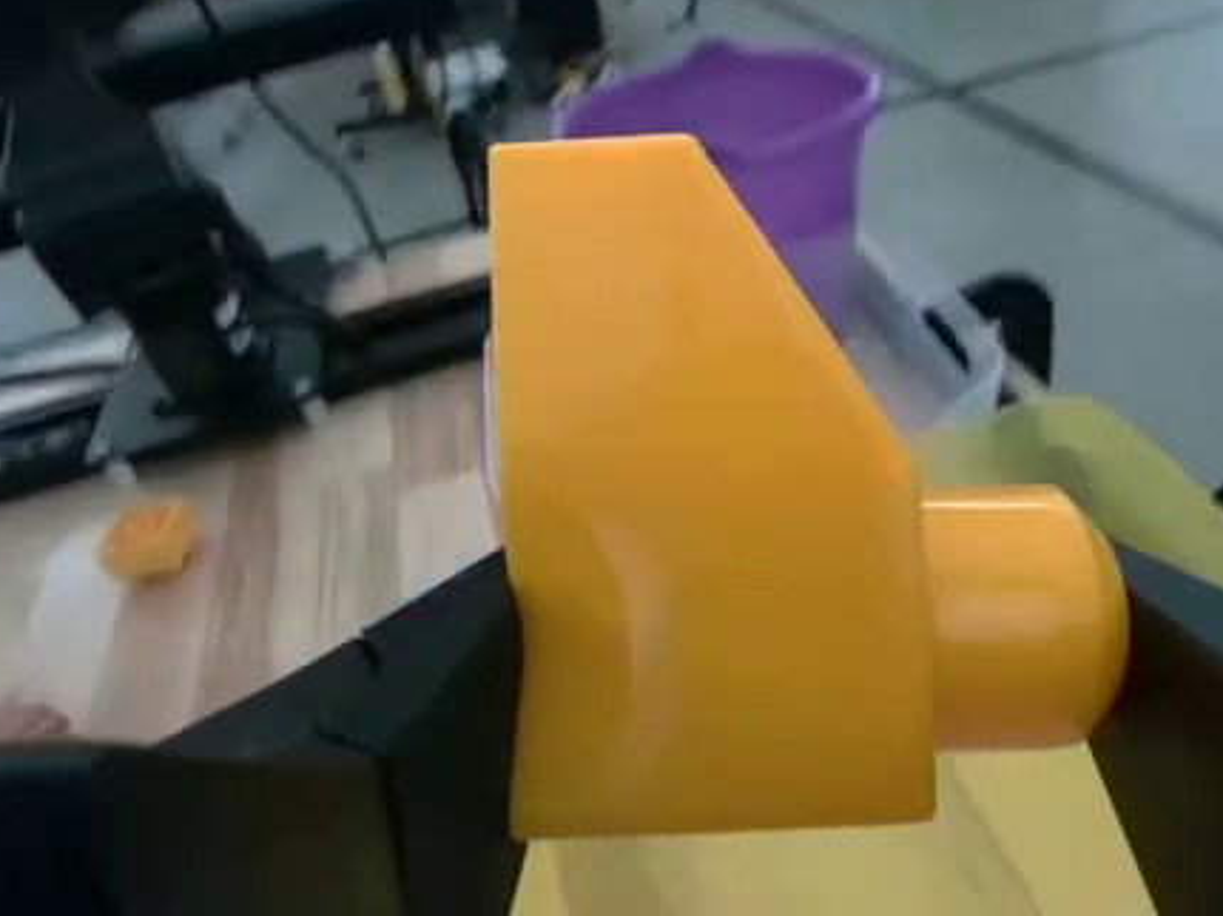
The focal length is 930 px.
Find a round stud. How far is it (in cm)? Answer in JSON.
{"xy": [1028, 615], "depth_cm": 8.4}
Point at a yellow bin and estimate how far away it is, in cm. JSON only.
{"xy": [1008, 837], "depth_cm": 28.4}
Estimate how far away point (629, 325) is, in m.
0.09
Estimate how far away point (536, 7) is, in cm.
304.7
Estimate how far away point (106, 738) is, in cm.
37.2
